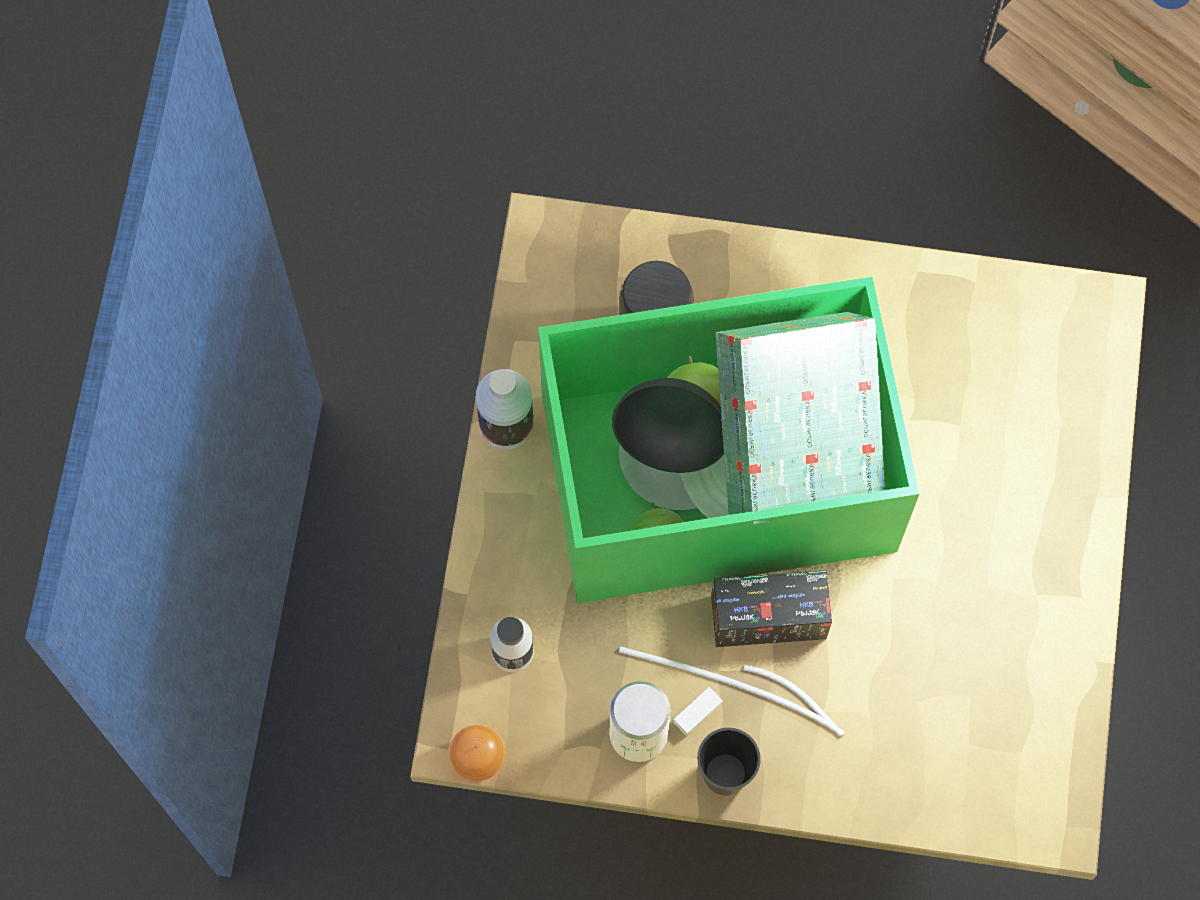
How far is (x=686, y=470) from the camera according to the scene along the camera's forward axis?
9.521 feet

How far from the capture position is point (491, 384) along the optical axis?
292.7 cm

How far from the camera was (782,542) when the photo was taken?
289.5 centimetres

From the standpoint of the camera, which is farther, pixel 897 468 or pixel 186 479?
pixel 186 479

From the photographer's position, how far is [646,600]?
299.3 cm

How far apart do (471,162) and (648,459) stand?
53.75 inches

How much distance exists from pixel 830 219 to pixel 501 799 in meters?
1.07

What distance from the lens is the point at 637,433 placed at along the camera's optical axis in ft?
9.54

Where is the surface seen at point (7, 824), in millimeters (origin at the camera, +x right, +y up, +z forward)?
(-876, -554, 3808)

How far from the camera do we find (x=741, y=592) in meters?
2.92

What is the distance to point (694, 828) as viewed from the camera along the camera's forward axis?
3.81m

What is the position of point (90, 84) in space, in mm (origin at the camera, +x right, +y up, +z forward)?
(-832, 597, 4206)

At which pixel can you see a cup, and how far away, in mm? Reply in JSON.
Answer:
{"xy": [728, 760], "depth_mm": 2927}

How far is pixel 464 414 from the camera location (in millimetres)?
4020

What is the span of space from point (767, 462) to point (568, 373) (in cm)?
31.1

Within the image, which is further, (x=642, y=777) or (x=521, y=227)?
(x=521, y=227)

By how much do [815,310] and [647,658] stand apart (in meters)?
0.44
